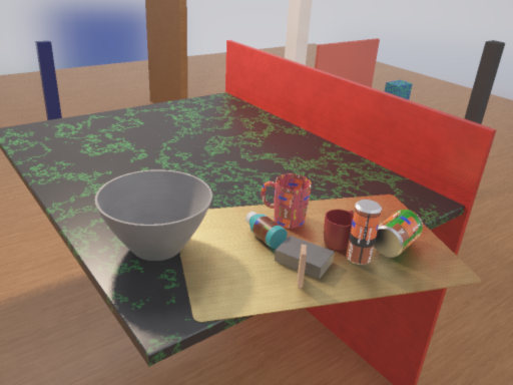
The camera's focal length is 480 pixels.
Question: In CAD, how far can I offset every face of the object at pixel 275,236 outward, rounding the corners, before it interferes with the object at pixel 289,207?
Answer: 3.5 centimetres

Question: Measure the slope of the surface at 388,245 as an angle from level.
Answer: 90°

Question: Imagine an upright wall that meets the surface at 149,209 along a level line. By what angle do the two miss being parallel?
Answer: 30°

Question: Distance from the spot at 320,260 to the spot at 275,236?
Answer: 11.4 centimetres

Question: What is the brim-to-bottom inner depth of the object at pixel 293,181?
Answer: 10.1 centimetres

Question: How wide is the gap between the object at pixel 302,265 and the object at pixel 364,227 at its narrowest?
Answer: 12.1 centimetres

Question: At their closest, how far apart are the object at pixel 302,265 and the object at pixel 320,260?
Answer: 1.5 centimetres

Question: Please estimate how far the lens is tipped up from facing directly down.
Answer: 62°

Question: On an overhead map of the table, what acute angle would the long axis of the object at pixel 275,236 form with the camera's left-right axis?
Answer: 54°

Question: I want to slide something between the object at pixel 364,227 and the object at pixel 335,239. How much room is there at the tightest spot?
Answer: 0.7 centimetres

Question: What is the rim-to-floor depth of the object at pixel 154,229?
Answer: 11.8 centimetres

